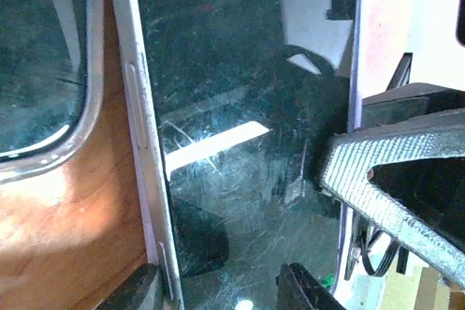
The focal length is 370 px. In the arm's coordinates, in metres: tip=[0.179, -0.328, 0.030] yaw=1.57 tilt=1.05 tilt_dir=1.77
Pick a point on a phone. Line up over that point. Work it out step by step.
Phone: pixel (239, 17)
Going straight down, the gripper lands at: (211, 282)
Gap right in the image ≈ 0.004 m
Gap up in the image ≈ 0.066 m
Image right, in the arm's axes = (cos(yaw), sin(yaw)) = (cos(1.57), sin(1.57)) = (0.001, 1.000)
Image up, in the arm's axes = (-sin(yaw), cos(yaw)) = (-1.000, 0.001)
Move = gap right × image right + gap up × image up = 0.004 × (0.001, 1.000) + 0.066 × (-1.000, 0.001) = (-0.066, 0.004) m
Target = tip + move = (0.179, -0.328) + (-0.066, 0.004) = (0.113, -0.324) m
Length of the move = √((-0.066)² + 0.004²) = 0.066 m
Lined up already (within 0.02 m)? 0.066 ≥ 0.02, so no
